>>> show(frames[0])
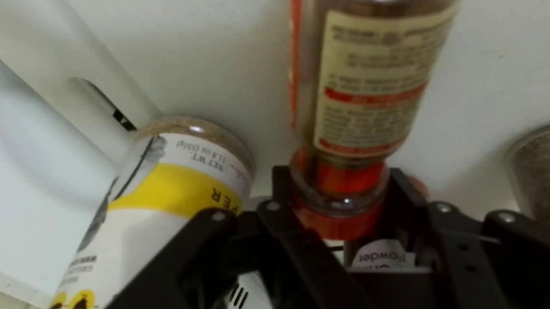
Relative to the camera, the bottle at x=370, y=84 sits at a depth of 9.6 cm.
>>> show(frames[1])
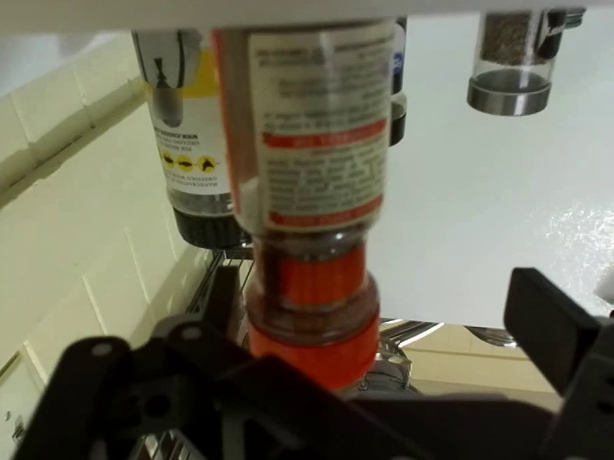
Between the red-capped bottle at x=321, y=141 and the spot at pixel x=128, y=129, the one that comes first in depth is the red-capped bottle at x=321, y=141.
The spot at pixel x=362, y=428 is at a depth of 7.6 cm.
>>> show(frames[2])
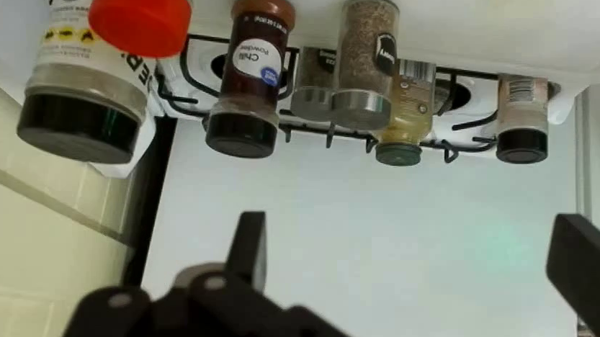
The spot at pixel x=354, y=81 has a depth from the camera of 35.8 cm.
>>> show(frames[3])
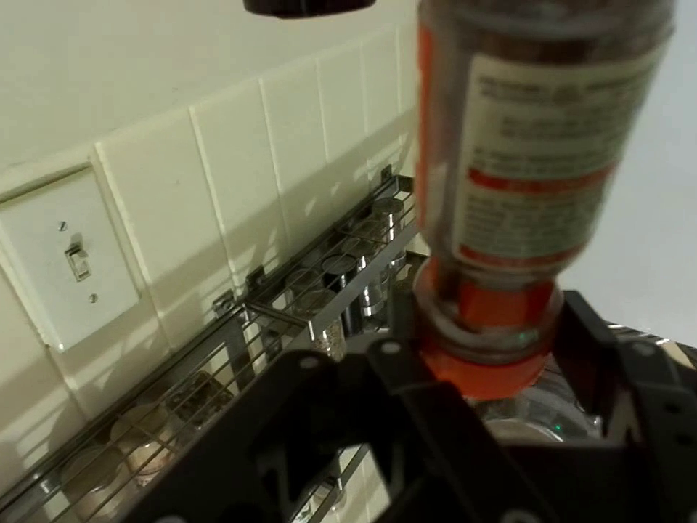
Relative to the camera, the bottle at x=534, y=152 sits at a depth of 9.6 cm.
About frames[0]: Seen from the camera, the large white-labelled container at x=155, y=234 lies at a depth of 11.4 cm.
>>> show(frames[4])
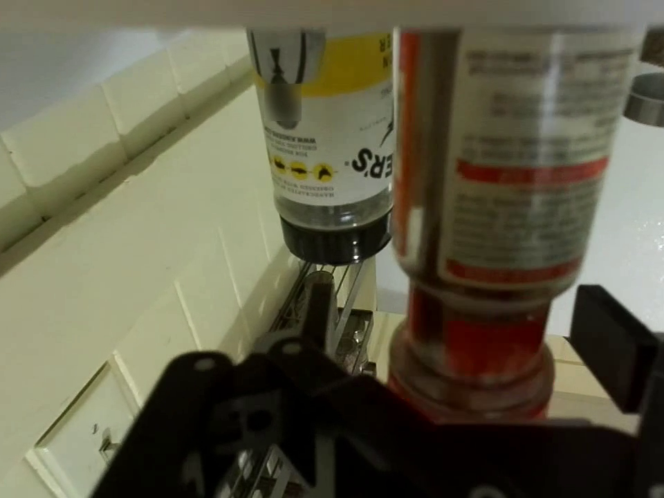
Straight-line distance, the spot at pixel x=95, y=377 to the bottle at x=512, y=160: 35.1 cm.
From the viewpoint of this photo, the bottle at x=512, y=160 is 8.1 cm away.
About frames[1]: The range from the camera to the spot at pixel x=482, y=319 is 96.8 cm.
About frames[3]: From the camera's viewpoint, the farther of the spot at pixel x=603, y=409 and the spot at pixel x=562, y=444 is the spot at pixel x=603, y=409.
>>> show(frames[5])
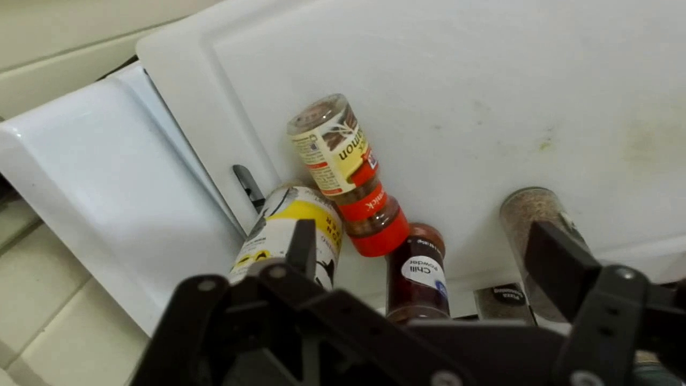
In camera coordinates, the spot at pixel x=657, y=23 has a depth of 22.5 cm.
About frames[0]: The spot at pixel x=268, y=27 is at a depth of 13.3 cm.
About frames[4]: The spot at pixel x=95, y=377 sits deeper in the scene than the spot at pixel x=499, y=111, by 28.0 cm.
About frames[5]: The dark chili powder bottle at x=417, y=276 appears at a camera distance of 26.4 cm.
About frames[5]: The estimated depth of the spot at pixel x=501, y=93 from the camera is 25.4 cm.
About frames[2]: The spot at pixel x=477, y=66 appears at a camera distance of 45.3 cm.
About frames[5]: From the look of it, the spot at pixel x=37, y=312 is 27.4 cm from the camera.
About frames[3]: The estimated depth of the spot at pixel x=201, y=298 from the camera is 48.9 cm.
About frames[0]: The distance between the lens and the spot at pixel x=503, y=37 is 12.5 cm.
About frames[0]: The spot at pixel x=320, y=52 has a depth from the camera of 9.5 cm.
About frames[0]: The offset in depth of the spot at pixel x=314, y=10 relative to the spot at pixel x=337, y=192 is -4.8 cm.
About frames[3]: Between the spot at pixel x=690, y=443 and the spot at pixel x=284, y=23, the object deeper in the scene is the spot at pixel x=284, y=23.
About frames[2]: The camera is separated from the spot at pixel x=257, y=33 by 37.7 cm.
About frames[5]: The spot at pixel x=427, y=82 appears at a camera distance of 25.6 cm.
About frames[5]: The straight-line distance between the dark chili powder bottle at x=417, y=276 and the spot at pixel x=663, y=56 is 19.8 cm.
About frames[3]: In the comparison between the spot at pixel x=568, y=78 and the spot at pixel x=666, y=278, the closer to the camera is the spot at pixel x=568, y=78.
